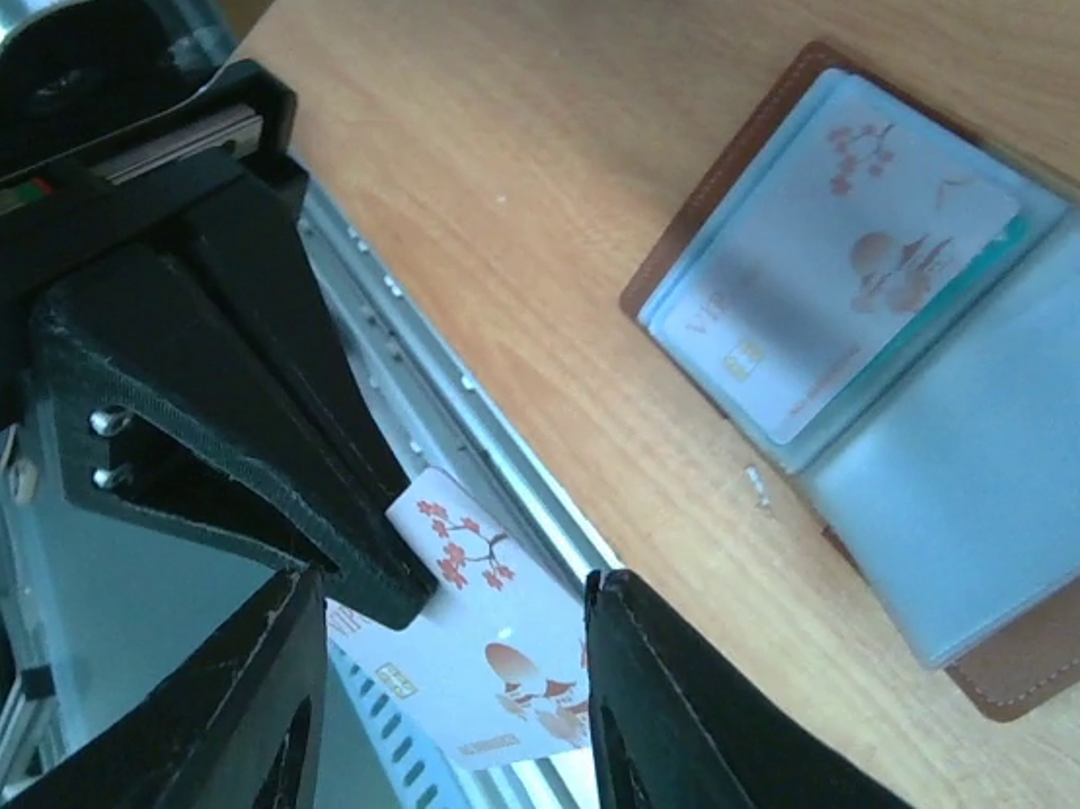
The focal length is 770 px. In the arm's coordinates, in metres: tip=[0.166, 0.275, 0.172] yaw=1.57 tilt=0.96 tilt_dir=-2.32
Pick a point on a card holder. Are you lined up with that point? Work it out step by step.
Card holder: pixel (921, 439)
Spot straight below the gripper: (873, 523)
Gap right in the image ≈ 0.012 m
Gap up in the image ≈ 0.021 m
Image right, in the arm's axes = (cos(yaw), sin(yaw)) = (cos(1.57), sin(1.57)) = (0.001, 1.000)
Image up, in the arm's axes = (-sin(yaw), cos(yaw)) = (-1.000, 0.001)
Move = gap right × image right + gap up × image up = 0.012 × (0.001, 1.000) + 0.021 × (-1.000, 0.001) = (-0.021, 0.012) m
New position = tip + move = (0.166, 0.275) + (-0.021, 0.012) = (0.145, 0.287) m
Distance to move = √((-0.021)² + 0.012²) = 0.024 m
Lined up (within 0.02 m)? 0.024 ≥ 0.02, so no
